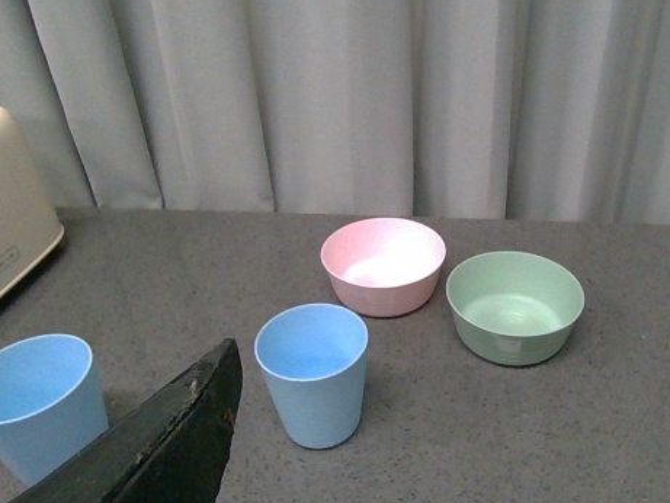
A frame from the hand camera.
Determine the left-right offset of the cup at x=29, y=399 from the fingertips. left: 27.3 cm
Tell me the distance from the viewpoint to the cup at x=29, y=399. 38.9 cm
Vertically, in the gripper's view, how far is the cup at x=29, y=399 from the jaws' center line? down: 22.7 cm
